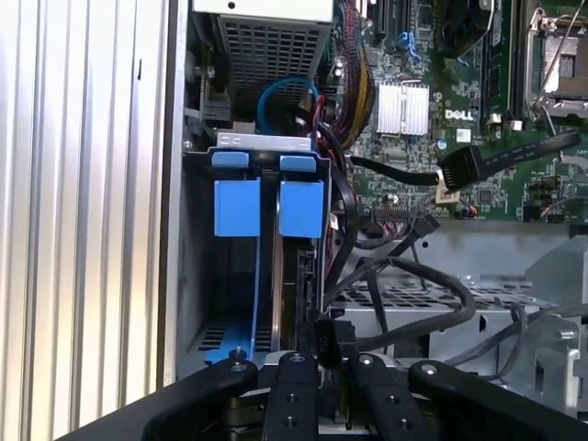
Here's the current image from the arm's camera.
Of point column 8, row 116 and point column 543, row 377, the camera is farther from point column 8, row 116.
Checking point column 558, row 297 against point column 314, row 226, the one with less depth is point column 314, row 226.
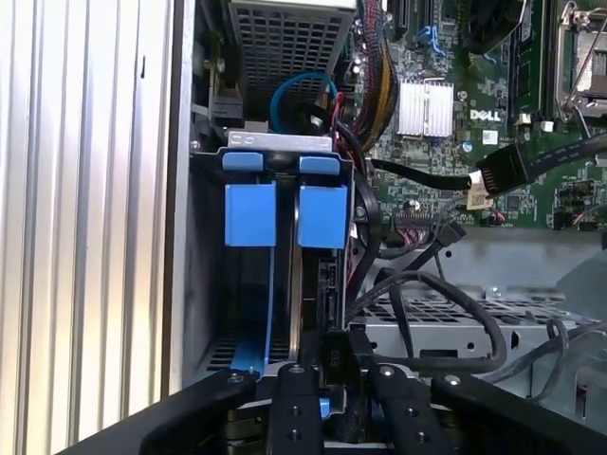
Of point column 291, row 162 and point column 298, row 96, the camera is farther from point column 298, row 96.
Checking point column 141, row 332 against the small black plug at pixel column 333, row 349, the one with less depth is the small black plug at pixel column 333, row 349.
